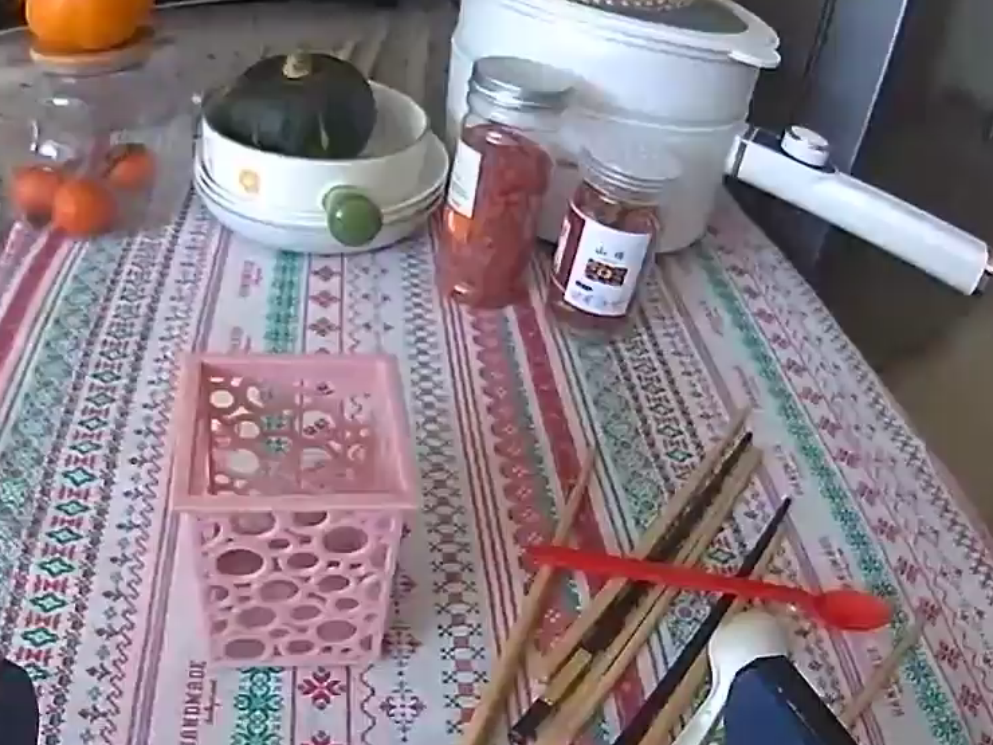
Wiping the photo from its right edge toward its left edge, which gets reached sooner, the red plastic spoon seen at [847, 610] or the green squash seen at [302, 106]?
the red plastic spoon

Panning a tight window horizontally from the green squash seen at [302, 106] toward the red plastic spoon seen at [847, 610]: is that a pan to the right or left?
right

